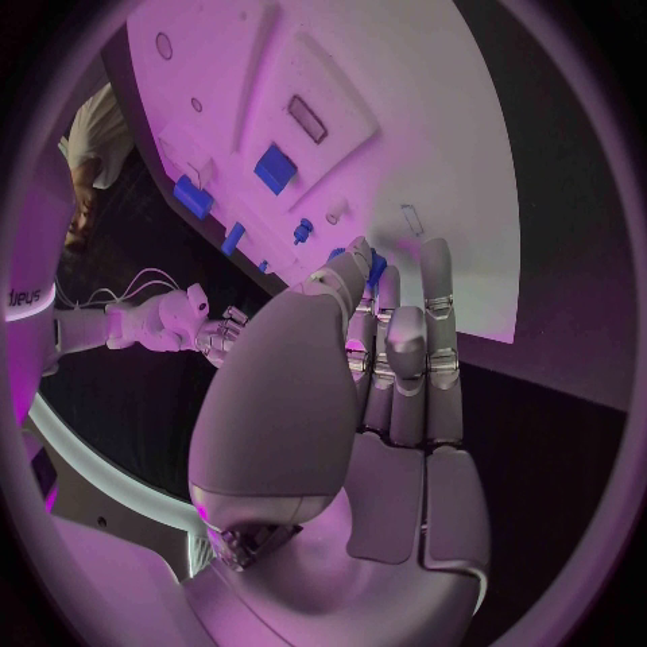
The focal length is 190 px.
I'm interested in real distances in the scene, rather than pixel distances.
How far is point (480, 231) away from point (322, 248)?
146 mm

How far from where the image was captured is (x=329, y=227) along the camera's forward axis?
15.1cm

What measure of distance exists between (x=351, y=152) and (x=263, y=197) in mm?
113

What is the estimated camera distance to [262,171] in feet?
0.316

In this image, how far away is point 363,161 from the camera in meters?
0.085

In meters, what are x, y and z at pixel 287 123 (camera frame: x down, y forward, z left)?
(-0.090, 0.076, 0.021)

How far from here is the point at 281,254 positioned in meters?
0.232

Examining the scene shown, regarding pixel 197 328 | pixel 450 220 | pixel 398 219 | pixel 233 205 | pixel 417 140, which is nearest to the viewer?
pixel 417 140

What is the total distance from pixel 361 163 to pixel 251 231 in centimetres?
18.2

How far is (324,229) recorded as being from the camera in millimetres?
158

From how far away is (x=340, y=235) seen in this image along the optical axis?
153 millimetres

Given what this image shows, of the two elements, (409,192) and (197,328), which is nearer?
(409,192)

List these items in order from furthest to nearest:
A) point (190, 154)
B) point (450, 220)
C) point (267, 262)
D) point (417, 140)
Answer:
point (267, 262), point (190, 154), point (450, 220), point (417, 140)

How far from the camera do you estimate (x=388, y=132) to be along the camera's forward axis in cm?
6.5

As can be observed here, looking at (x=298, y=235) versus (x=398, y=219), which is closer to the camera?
(x=398, y=219)

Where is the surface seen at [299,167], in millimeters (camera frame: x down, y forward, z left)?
(-82, 102, 17)

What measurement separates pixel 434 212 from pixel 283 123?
3.72 inches

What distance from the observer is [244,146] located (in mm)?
113

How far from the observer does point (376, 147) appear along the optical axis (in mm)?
74

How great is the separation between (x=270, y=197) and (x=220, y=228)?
30.9cm

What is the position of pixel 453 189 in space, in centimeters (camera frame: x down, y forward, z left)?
(-5.3, 6.7, -6.3)

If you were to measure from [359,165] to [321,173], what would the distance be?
2.4 cm

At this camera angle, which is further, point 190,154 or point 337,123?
point 190,154
